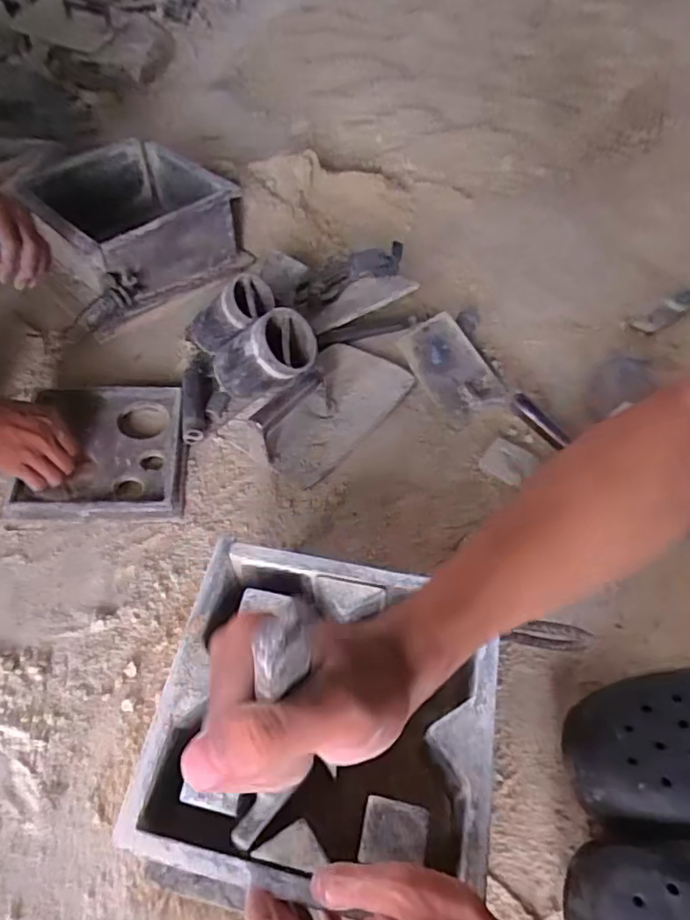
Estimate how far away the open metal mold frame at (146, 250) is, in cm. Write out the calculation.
Edge pixels: (54, 265), (242, 192)
True size ≈ 29.2 cm
Size in the image = √((242 - 54)² + (265 - 192)²) = 202 px
Focal length ≈ 590 px
Depth = focal length · true size / size in the image = 590 · 29.2 / 202 = 85.3 cm
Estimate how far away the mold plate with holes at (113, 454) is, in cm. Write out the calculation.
Edge pixels: (7, 498), (185, 498)
True size ≈ 20.9 cm
Size in the image = 185 - 7 = 178 px
Depth = focal length · true size / size in the image = 590 · 20.9 / 178 = 69.3 cm
